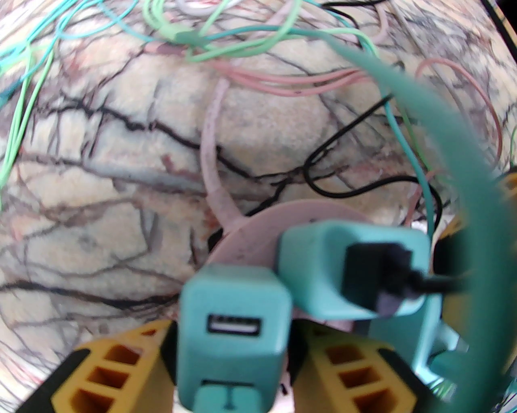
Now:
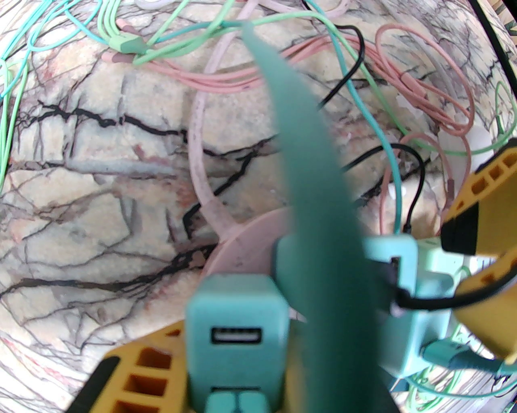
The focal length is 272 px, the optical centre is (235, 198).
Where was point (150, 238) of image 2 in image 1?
[169, 257]
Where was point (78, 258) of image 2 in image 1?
[84, 268]
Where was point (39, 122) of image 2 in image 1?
[59, 114]
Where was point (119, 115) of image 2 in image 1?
[149, 120]
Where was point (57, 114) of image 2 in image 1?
[80, 109]
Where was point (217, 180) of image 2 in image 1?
[249, 203]
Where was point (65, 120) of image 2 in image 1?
[88, 117]
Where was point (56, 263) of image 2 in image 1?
[59, 269]
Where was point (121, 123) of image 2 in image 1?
[150, 129]
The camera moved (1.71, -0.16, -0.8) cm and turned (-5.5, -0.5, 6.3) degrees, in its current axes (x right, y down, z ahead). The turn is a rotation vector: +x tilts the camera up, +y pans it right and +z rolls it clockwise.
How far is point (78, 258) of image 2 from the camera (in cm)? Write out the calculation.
Same point in image 1: (84, 268)
Lens distortion: too large to triangulate
Depth ≈ 13.7 cm
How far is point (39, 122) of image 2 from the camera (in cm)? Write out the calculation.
Same point in image 1: (59, 114)
Lens distortion: too large to triangulate
Depth ≈ 14.1 cm
